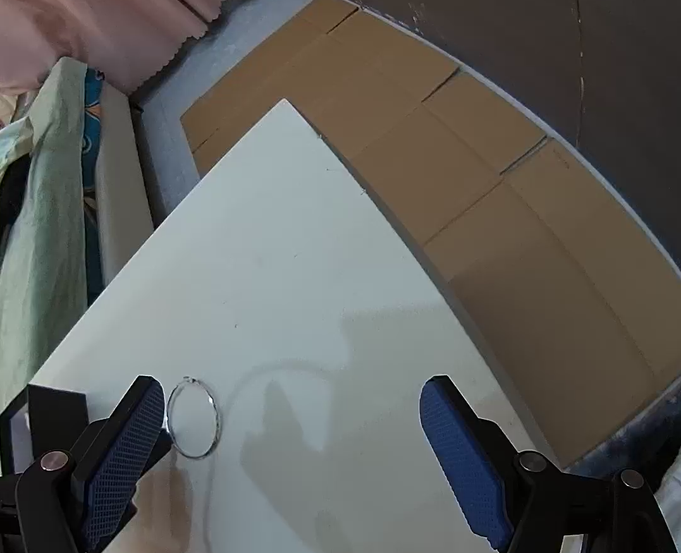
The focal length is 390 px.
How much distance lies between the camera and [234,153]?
0.887ft

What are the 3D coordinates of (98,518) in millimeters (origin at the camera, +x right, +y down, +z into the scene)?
(-50, 53, 60)

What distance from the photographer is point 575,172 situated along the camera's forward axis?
1.858 feet

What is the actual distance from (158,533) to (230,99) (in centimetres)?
117.5

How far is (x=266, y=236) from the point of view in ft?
0.759

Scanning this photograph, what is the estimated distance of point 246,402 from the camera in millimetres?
204

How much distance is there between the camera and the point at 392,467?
0.511 ft

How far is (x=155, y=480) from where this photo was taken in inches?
8.64

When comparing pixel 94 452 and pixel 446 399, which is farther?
pixel 446 399

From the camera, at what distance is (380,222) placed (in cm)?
19.4

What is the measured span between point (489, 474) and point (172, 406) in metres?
0.217

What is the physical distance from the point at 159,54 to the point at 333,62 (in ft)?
2.880

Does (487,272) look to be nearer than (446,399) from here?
No

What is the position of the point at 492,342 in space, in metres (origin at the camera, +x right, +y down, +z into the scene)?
(0.237, 0.099, 0.564)

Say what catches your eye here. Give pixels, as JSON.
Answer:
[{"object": "hoop", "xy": [193, 426]}]

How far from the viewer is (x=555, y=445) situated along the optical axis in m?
0.472

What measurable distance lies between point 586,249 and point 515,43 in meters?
0.344

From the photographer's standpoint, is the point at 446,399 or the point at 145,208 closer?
the point at 446,399
